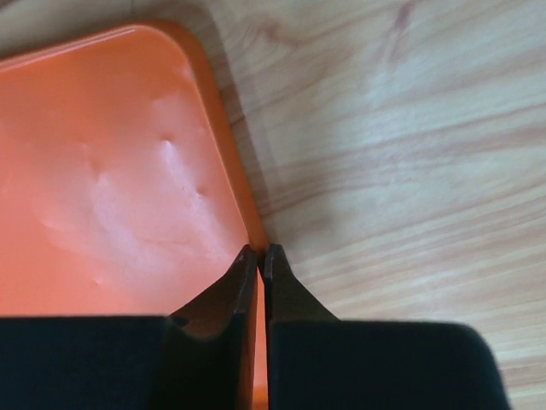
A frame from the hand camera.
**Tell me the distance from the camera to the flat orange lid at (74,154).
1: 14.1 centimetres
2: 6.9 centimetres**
1

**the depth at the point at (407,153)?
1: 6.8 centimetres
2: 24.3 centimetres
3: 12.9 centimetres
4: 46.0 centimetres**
3

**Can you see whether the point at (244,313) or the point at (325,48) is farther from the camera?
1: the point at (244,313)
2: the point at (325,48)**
2

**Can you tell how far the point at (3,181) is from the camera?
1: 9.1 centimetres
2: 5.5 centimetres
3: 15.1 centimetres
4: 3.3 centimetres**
3

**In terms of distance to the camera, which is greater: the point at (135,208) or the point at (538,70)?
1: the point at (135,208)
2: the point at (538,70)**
1

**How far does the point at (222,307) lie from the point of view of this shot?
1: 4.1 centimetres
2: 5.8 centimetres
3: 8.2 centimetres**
3

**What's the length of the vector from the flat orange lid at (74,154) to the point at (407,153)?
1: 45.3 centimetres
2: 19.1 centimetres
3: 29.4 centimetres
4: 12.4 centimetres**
4

